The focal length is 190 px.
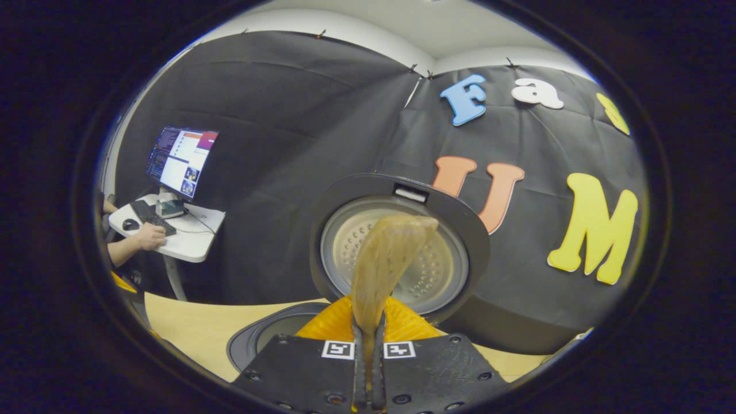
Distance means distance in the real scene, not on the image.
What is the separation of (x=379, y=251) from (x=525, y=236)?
0.513m

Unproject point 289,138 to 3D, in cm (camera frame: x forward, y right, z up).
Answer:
(72.7, -33.8, 44.4)

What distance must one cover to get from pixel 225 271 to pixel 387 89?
1.390 metres

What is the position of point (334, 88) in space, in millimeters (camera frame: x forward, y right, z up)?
(683, -142, 745)

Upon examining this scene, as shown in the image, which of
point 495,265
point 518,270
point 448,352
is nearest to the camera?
point 448,352

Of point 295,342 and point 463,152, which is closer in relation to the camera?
point 295,342

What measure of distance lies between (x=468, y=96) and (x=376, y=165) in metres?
0.617

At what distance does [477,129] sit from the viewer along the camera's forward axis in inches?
21.69

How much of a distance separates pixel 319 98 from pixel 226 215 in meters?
0.791

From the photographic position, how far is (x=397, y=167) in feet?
2.563

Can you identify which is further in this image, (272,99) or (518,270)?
(272,99)

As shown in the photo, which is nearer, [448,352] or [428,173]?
[448,352]

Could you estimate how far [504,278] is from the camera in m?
0.388

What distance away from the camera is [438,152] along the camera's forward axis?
665 mm

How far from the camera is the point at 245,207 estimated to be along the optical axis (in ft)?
2.524

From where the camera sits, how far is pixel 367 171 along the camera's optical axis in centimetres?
81.9

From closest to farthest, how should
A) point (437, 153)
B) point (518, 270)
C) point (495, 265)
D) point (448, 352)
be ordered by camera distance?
1. point (448, 352)
2. point (518, 270)
3. point (495, 265)
4. point (437, 153)

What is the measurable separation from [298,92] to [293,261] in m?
0.957

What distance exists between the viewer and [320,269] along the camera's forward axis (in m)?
0.220

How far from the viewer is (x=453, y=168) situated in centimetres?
60.0

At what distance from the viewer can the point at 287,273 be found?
0.859 m

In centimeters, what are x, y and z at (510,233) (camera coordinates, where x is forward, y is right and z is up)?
(40.9, 40.6, -2.8)

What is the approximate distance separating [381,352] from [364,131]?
0.897 meters
